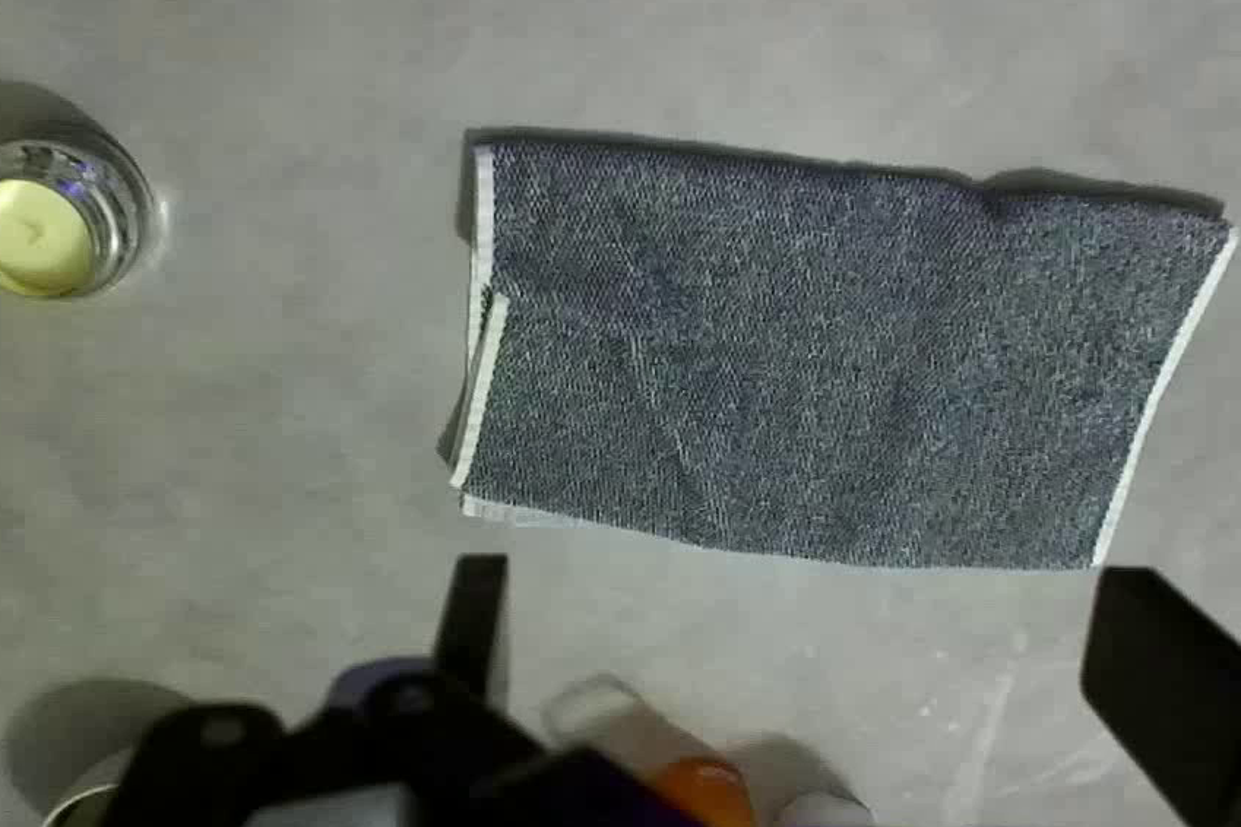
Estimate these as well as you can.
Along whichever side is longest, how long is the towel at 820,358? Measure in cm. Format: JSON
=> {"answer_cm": 41.7}
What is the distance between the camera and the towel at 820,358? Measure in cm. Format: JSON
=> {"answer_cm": 60.8}
